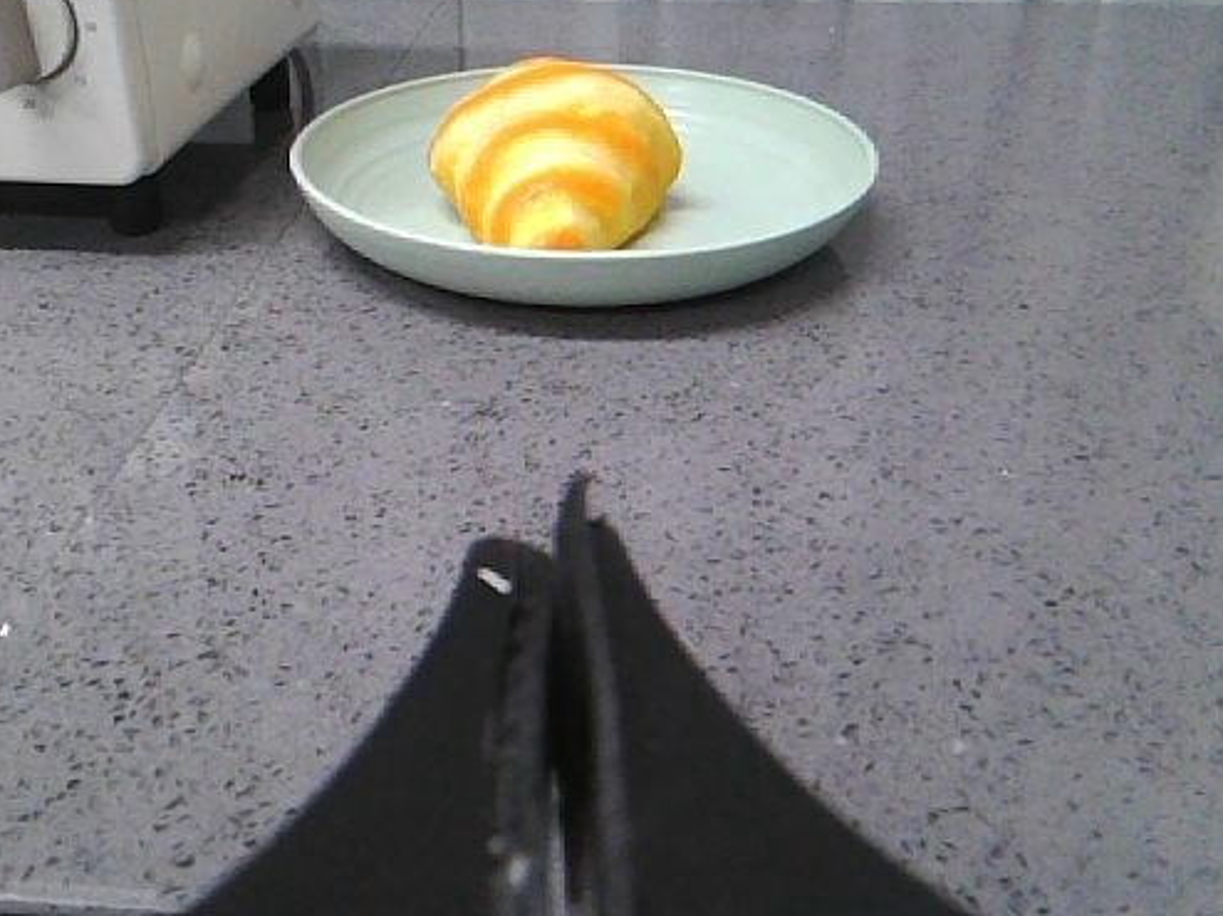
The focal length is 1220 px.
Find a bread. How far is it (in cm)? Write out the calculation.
Pixel: (558, 154)
Edge pixels: (429, 153), (679, 153)
Size in pixels = 679 − 429 = 250 px
Physical size ≈ 8.3 cm
Depth = focal length × physical size / size in pixels = 1220 × 8.3 / 250 = 40.5 cm
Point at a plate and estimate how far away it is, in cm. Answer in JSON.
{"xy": [776, 167], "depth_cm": 44.5}
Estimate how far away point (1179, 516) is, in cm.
26.9
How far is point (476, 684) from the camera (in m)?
0.085
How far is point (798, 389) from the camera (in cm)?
32.0
